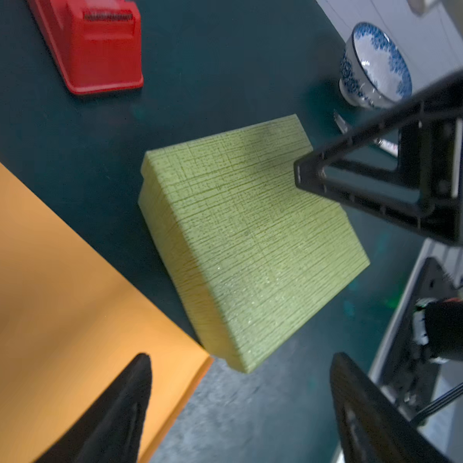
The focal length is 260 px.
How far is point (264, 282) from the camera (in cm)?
16.2
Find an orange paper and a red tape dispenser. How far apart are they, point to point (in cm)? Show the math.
Orange paper: at (11, 322), depth ≈ 15.9 cm
Red tape dispenser: at (91, 31), depth ≈ 17.2 cm
Gap in the image plane ≈ 18.1 cm
Depth gap = 17.2 - 15.9 = 1.3 cm
Straight-line distance = √(gap in the image plane² + depth gap²) = √(18.1² + 1.3²) = 18.1 cm
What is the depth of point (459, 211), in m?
0.120
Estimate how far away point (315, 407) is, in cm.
23.8
